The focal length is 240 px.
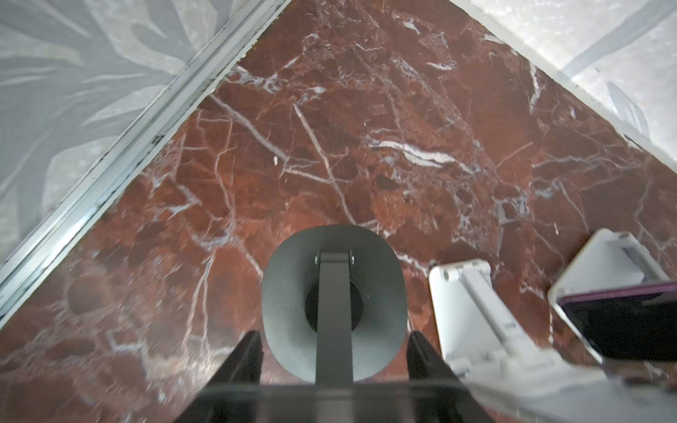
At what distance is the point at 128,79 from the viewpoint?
0.259 meters

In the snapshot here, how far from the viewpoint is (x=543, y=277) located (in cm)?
26.2

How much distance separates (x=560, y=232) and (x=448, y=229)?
0.134 metres

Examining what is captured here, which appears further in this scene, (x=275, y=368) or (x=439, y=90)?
(x=439, y=90)

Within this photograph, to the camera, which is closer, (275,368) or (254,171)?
(275,368)

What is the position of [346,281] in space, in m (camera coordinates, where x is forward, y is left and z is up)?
(0.115, -0.004, -0.032)

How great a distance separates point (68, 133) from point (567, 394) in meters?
0.459

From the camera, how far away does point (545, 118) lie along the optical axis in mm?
291

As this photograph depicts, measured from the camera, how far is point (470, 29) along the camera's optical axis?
11.77 inches

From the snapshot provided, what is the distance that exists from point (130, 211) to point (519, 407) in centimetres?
34.2

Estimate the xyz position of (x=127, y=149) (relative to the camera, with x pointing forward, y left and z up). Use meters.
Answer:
(0.266, 0.236, 0.064)

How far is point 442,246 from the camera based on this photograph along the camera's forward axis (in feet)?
0.839

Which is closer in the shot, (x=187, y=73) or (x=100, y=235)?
(x=100, y=235)

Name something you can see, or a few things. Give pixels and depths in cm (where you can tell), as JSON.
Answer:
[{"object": "grey phone stand", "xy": [333, 293], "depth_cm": 10.9}, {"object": "purple phone", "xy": [622, 318]}, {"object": "white stand", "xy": [473, 311], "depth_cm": 21.8}]

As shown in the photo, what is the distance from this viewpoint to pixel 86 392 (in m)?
0.207

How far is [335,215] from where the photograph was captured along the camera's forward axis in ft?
0.819

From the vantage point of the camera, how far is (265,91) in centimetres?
26.1

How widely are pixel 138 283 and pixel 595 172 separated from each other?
0.515 meters
